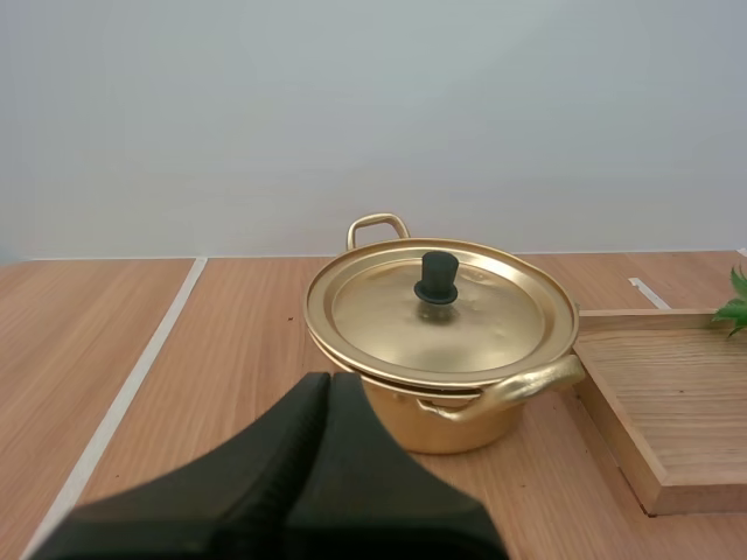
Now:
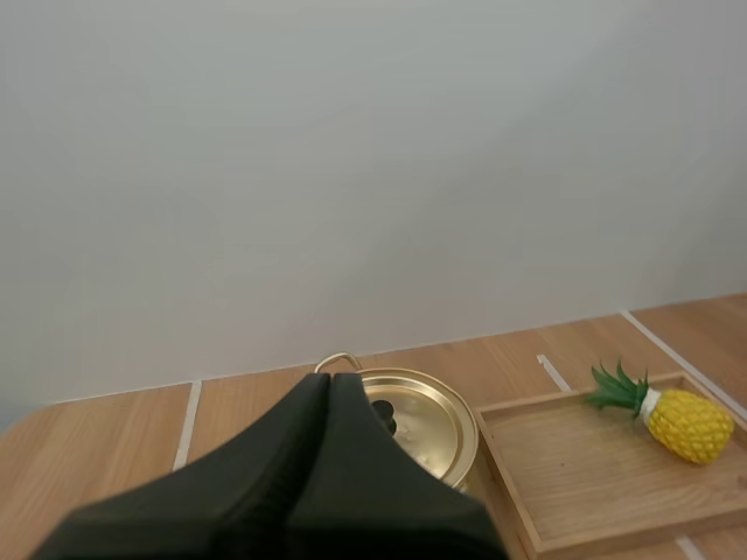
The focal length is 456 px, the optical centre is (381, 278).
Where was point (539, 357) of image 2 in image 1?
[633, 280]
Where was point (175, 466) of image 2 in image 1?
[157, 333]
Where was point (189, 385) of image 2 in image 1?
[192, 260]
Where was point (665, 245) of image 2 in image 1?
out of view
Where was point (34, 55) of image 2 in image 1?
out of view
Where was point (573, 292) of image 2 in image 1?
[681, 210]
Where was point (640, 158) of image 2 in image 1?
out of view
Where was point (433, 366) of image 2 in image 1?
hidden
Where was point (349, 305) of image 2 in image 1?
[399, 181]
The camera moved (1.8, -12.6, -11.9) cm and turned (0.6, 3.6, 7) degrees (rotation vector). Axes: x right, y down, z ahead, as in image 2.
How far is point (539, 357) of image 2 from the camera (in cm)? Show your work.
Same point in image 1: (633, 280)
Lens distortion: small
With the camera's turn undone = (633, 280) rotated by (-0.6, -3.6, -7) degrees = (596, 257)
Shift in y = 257 − 357 = -100 px
Pixels from centre = 257 − 278 = -21 px
Depth = (focal length × move down − pixels from centre × move ahead) ÷ shift = (456 × (-12.6) − (-21) × (-11.9)) ÷ (-100) = (-5745.6 − 249.9) ÷ (-100) = -5995.5 ÷ (-100) = 60.0 cm
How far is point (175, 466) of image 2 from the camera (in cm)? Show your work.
Same point in image 1: (157, 333)
Lens distortion: small
With the camera's turn undone = (157, 333) rotated by (-0.6, -3.6, -7) degrees = (129, 369)
Shift in y = 369 − 466 = -97 px
Pixels from centre = 369 − 278 = 91 px
Depth = (focal length × move down − pixels from centre × move ahead) ÷ shift = (456 × (-12.6) − 91 × (-11.9)) ÷ (-97) = (-5745.6 − (-1082.9)) ÷ (-97) = -4662.7 ÷ (-97) = 48.1 cm
